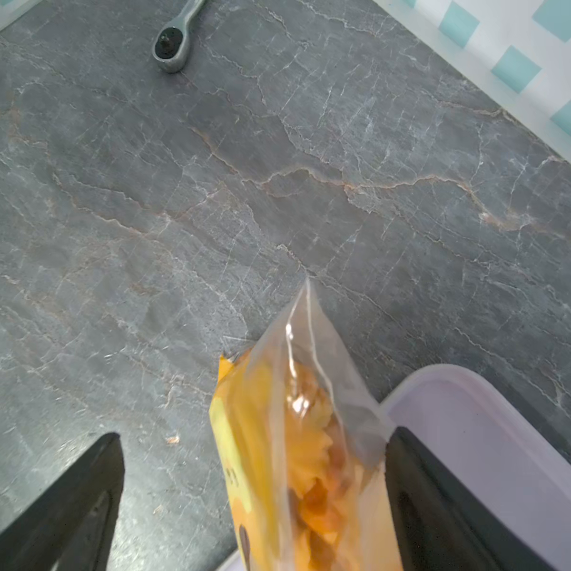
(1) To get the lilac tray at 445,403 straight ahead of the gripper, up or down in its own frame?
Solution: Go down.
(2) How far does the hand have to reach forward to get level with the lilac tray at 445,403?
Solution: Estimated 8.5 centimeters.
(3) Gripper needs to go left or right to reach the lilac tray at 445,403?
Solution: For the lilac tray at 445,403, it's right.
